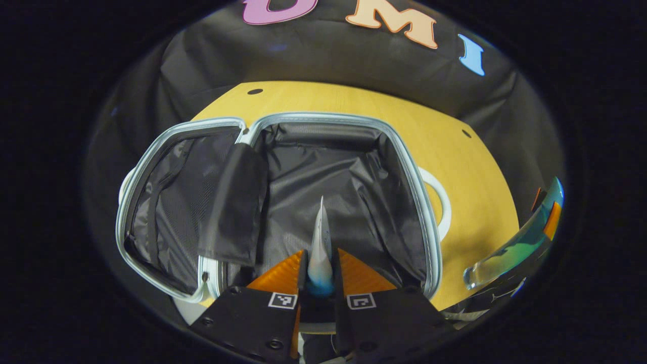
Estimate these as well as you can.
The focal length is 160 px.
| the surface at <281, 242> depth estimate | 0.181m. |
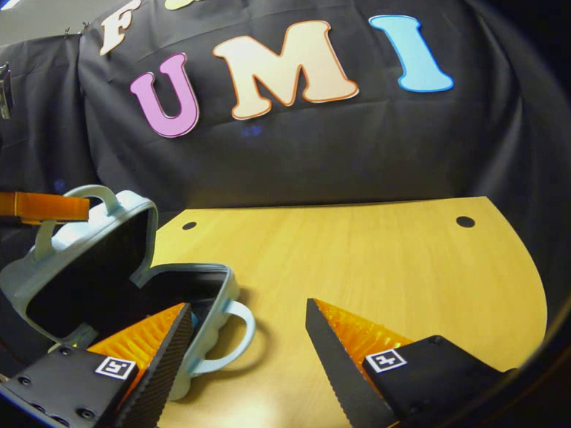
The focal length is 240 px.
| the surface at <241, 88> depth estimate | 0.625m. |
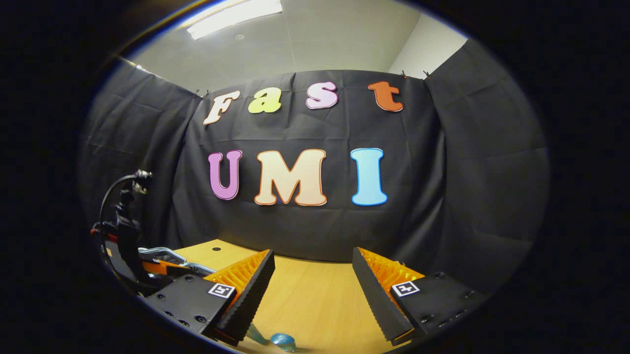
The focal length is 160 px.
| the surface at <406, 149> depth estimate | 0.718m. |
